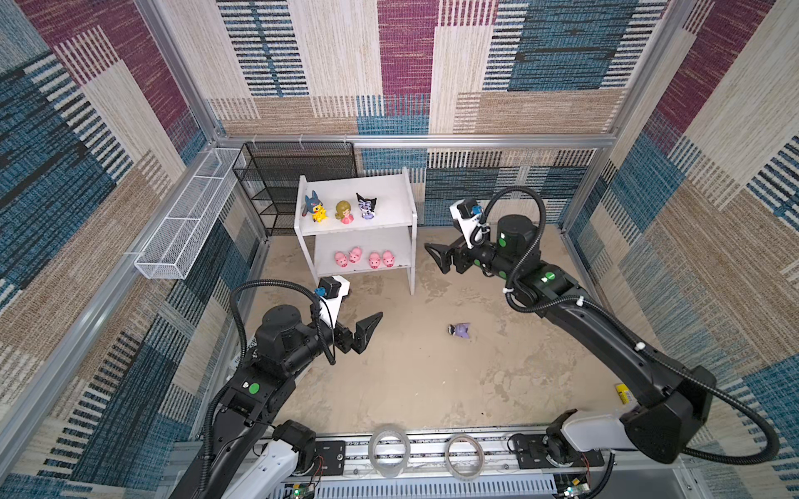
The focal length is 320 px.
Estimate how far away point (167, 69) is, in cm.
77.9
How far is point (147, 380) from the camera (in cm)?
70.0
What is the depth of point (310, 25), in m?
0.740
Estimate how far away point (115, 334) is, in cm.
62.6
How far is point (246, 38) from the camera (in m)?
0.761
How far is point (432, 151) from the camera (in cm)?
102.6
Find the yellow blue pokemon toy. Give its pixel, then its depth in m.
(313, 206), 0.749 m
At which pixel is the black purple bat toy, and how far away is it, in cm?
(366, 205), 74.9 cm
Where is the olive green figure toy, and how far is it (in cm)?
(343, 207), 75.3 cm
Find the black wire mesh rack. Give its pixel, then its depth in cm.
(271, 172), 106.4 cm
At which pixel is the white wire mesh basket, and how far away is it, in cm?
(170, 251), 71.7 cm
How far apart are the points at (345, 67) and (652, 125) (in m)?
0.819
